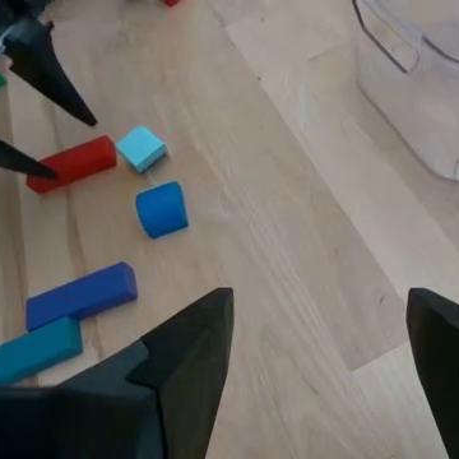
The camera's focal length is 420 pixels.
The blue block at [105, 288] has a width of 2.7 centimeters.
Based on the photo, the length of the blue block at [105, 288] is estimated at 7.7 centimeters.
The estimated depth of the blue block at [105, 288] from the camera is 28.2 centimeters.
